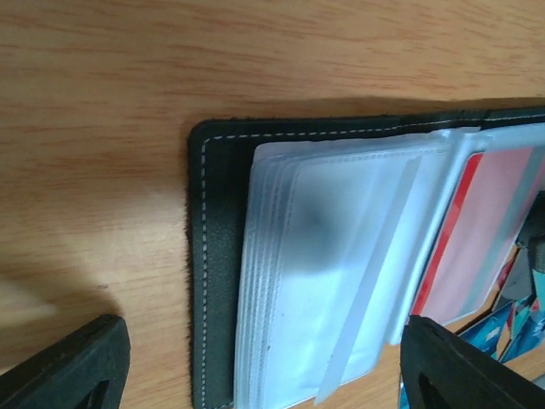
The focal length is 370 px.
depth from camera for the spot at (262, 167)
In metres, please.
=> 0.085
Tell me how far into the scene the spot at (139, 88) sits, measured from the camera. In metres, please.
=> 0.072
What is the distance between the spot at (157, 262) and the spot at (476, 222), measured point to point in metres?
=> 0.118
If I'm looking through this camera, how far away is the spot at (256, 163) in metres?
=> 0.086
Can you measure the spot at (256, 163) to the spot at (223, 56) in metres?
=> 0.024
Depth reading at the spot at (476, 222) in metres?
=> 0.142
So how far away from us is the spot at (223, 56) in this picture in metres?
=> 0.077
